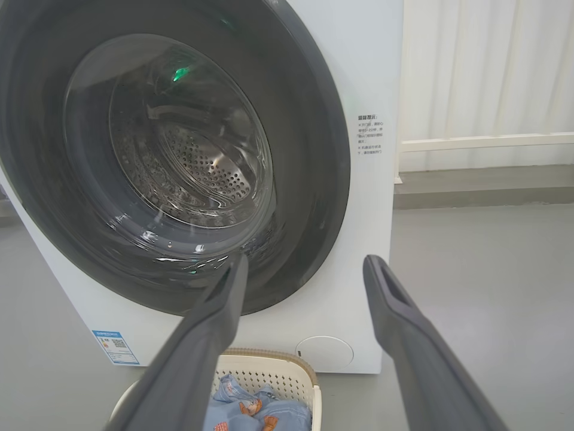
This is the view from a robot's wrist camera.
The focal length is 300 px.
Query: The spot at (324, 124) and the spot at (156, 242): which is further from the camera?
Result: the spot at (156, 242)
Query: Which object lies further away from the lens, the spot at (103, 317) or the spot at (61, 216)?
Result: the spot at (103, 317)
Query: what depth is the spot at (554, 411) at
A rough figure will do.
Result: approximately 46 cm
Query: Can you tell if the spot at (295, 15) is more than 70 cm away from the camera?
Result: no
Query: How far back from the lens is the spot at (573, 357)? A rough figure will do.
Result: approximately 55 cm
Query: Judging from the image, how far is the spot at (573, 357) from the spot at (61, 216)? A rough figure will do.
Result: approximately 98 cm
